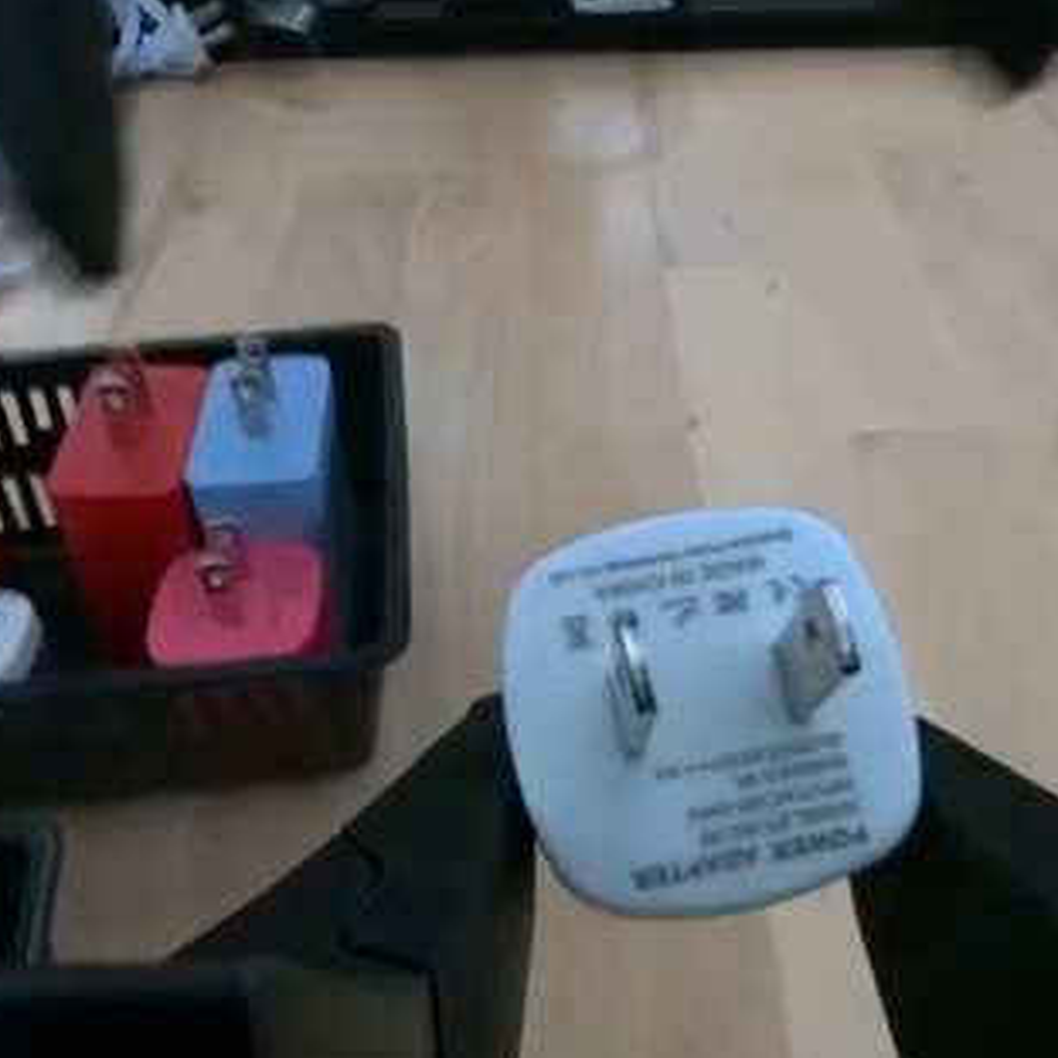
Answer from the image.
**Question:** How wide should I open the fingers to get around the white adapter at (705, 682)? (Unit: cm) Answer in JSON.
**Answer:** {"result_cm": 3.0}

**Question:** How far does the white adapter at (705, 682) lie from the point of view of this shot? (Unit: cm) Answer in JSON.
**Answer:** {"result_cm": 8.3}

